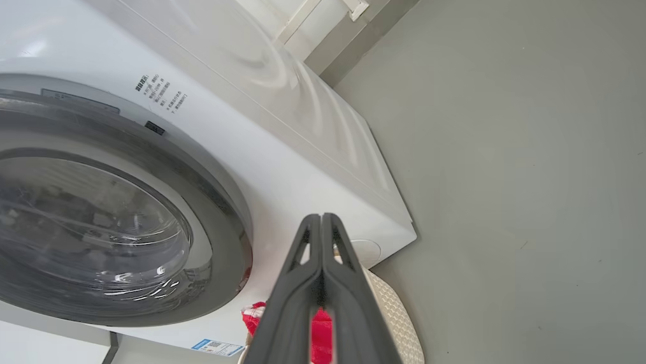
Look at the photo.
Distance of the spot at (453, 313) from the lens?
about 46.1 cm
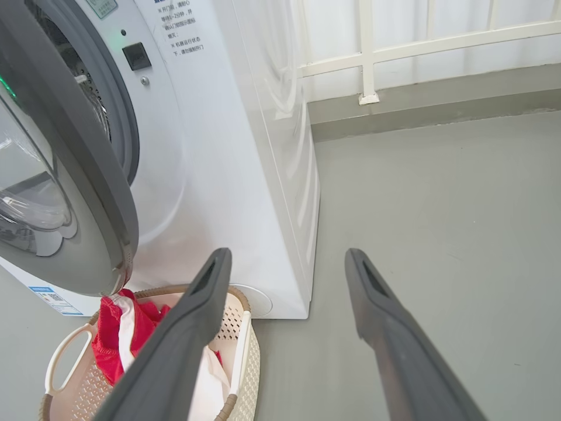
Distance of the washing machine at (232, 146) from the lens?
about 29.9 cm
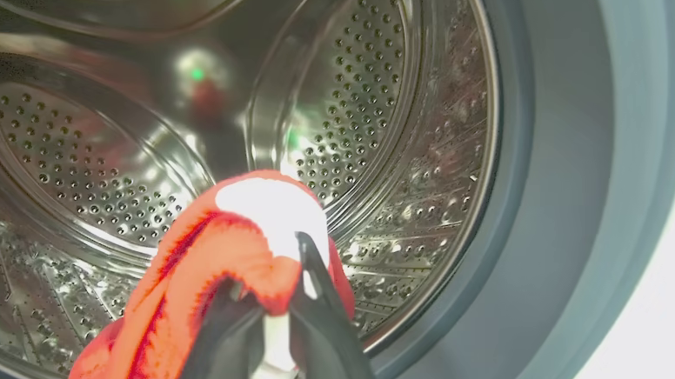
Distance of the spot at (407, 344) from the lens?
about 23.0 cm
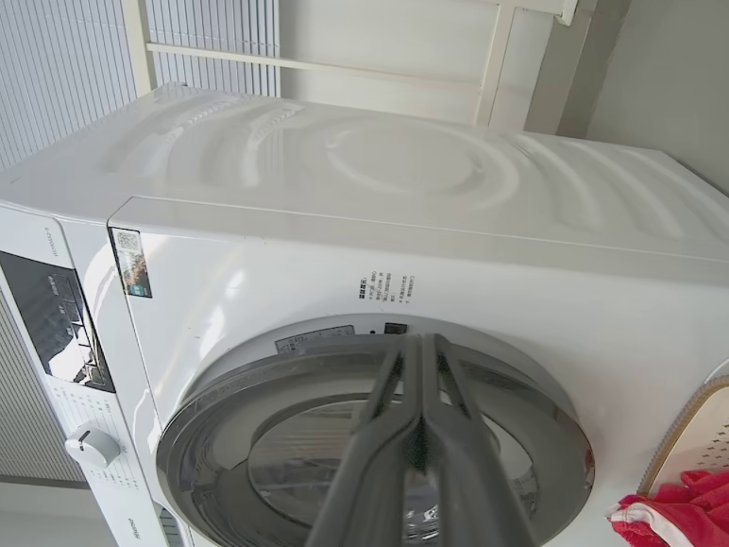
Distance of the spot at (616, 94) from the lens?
about 88.3 cm
